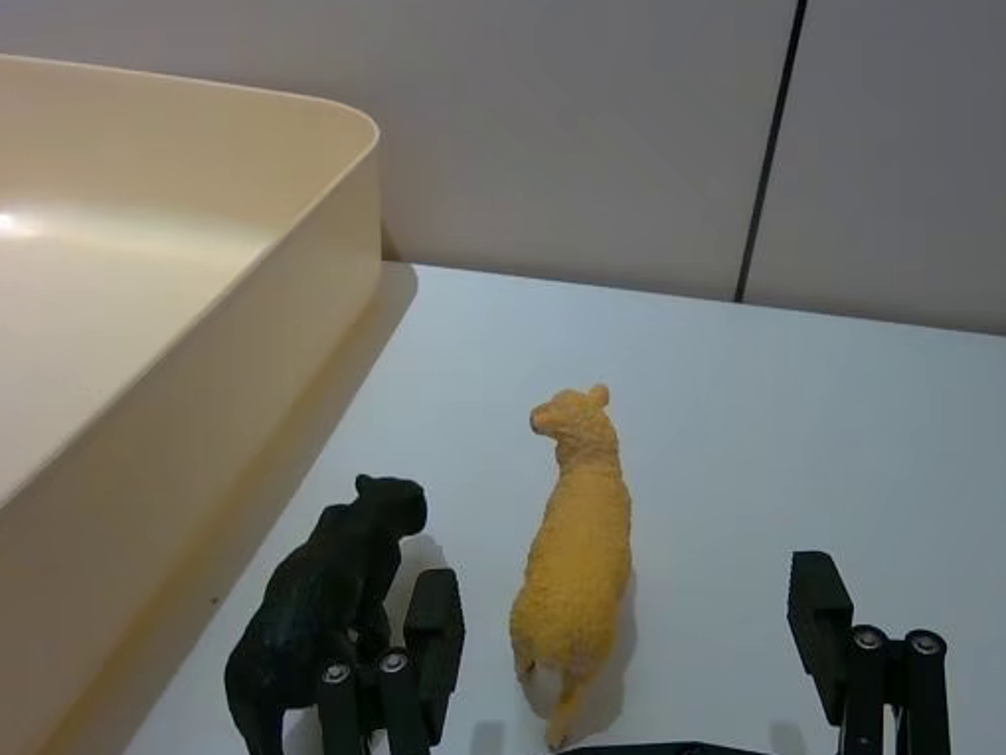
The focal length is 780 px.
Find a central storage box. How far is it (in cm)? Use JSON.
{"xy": [214, 477], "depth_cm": 24.2}
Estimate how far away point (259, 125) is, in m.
0.36
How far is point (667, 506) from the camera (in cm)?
29.5
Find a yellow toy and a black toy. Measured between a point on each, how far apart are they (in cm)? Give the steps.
Yellow toy: at (574, 538), depth: about 20.7 cm
Black toy: at (315, 627), depth: about 18.6 cm
Offset in the image plane: about 6.4 cm
Depth offset = 20.7 - 18.6 = 2.1 cm
Distance = sqrt(offset in the image plane^2 + depth offset^2) = sqrt(6.4^2 + 2.1^2) = 6.7 cm
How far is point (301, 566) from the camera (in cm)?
19.5
